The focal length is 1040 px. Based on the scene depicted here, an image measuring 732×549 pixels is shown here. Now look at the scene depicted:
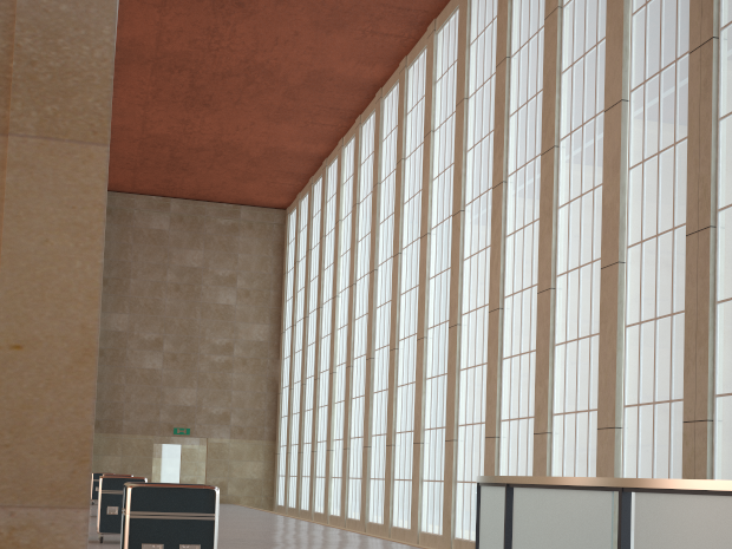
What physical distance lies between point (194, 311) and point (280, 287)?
206 inches

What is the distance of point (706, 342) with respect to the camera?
61.3 ft

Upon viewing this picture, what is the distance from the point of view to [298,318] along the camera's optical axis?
5708cm

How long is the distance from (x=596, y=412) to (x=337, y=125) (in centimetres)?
2759

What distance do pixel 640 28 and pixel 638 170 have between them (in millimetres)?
3039

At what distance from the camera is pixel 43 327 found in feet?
19.2

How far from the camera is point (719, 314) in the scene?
18651mm

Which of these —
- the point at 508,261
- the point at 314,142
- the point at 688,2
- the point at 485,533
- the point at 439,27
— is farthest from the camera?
the point at 314,142

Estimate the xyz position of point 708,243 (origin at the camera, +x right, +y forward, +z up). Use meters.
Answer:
(6.18, 19.00, 0.54)

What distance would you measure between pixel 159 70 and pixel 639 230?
25.6m

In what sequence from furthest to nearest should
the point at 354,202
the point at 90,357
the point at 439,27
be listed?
the point at 354,202 → the point at 439,27 → the point at 90,357

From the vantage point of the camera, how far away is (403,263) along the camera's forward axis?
38.3m

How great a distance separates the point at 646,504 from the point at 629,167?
14.7 meters

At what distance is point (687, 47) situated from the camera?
20809mm

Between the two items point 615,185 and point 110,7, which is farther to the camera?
point 615,185

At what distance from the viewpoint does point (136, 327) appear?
5912cm

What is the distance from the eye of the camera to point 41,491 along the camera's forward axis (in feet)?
18.6

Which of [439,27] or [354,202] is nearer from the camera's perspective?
[439,27]

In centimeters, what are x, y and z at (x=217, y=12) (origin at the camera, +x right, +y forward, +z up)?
(-503, 3701, 882)

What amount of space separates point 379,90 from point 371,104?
4.81 feet

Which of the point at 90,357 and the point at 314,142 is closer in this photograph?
the point at 90,357

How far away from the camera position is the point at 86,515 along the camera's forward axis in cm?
571

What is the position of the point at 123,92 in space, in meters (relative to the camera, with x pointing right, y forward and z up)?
(-10.08, 44.84, 7.46)
